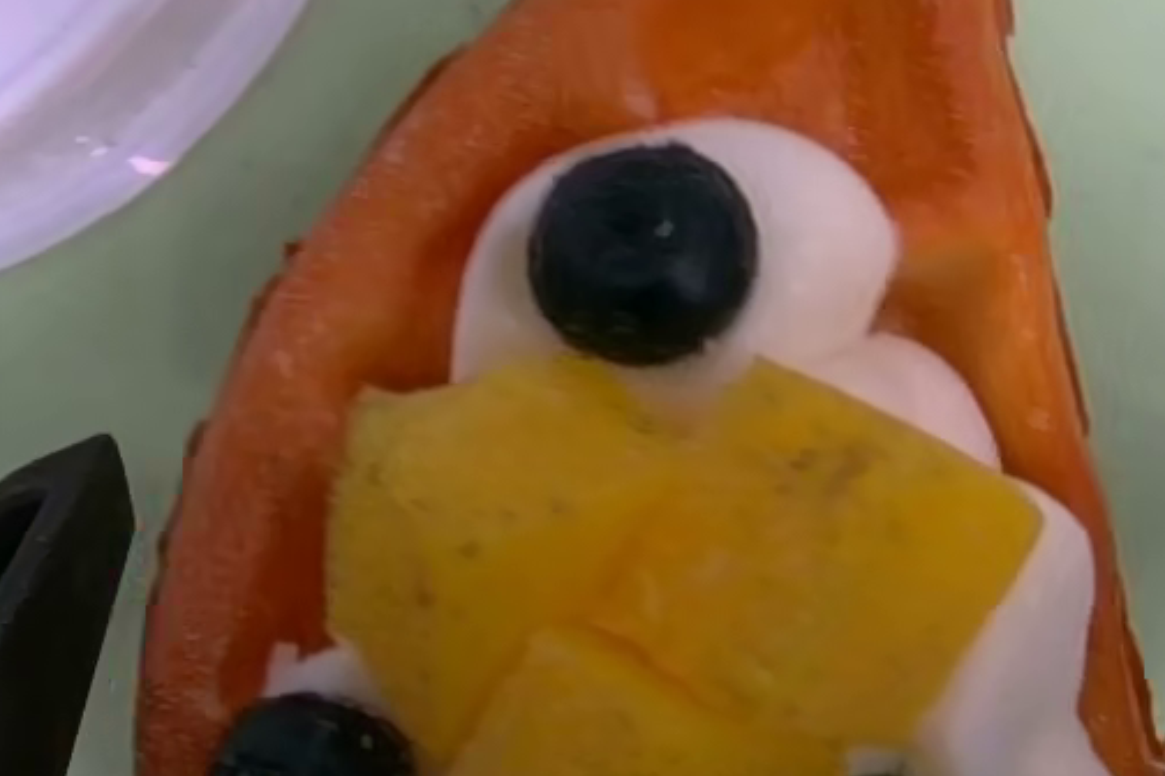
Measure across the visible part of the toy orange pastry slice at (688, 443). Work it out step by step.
Real size ≈ 6.4 cm
Endpoints: (162, 560), (1071, 358)
Apparent size = √((1071 - 162)² + (560 - 358)²) = 931 px
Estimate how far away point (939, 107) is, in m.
0.10
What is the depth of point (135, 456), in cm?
13.6
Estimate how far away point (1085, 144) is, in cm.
13.4
